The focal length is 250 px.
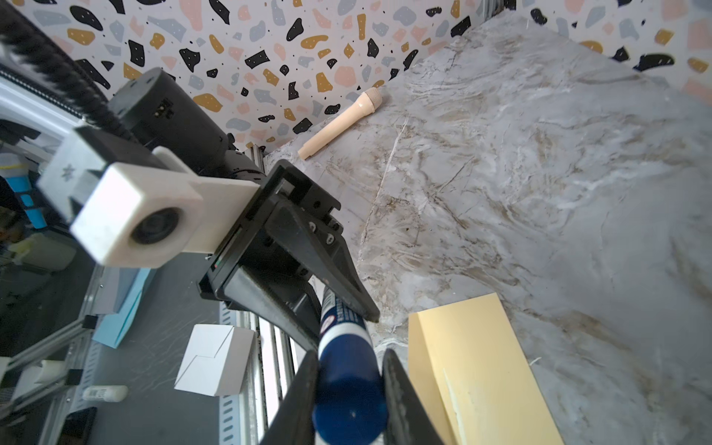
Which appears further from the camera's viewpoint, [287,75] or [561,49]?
[287,75]

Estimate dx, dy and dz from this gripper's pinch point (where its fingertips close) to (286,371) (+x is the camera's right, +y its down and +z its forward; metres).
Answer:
(-0.100, 0.176, 0.305)

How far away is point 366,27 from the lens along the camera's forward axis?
616 millimetres

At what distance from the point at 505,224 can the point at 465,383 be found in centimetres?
21.8

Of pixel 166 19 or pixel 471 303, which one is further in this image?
pixel 166 19

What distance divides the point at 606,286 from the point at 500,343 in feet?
0.469

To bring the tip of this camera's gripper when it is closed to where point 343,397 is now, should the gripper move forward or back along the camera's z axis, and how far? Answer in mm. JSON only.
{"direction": "back", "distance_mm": 17}

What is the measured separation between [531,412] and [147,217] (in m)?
0.390

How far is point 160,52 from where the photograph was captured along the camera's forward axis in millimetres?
533

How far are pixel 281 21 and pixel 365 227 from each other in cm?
47.6

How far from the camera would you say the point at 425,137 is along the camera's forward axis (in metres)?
0.518

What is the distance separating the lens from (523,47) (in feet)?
1.757

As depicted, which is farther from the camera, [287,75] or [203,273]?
[287,75]

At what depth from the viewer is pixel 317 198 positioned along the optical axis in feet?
0.597

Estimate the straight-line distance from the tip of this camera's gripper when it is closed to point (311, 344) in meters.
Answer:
0.047

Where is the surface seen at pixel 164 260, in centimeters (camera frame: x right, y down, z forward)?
(-8.1, 1.7, 11.0)

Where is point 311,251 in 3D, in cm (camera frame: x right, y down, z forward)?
(-2.2, 1.7, 14.2)

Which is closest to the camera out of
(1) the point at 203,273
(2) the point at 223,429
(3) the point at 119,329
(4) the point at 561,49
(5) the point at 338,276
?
(5) the point at 338,276

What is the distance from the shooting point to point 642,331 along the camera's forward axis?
10.94 inches

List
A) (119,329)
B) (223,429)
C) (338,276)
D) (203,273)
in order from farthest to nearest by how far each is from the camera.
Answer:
(119,329), (223,429), (203,273), (338,276)

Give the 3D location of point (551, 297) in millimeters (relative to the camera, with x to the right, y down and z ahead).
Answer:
(258, 93, 320)

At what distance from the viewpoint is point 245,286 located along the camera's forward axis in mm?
147

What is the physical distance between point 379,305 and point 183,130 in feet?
1.079

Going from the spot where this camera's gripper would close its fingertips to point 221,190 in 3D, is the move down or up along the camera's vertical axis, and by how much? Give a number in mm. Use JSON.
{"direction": "up", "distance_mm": 66}

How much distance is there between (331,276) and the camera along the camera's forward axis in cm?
13.6

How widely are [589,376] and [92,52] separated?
0.943 meters

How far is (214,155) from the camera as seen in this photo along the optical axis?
0.193m
